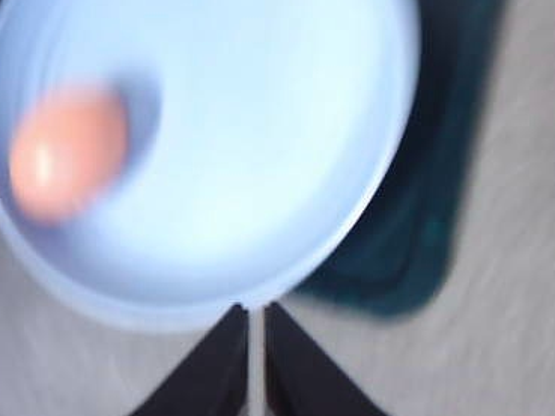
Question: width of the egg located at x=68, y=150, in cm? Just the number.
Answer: 4.7

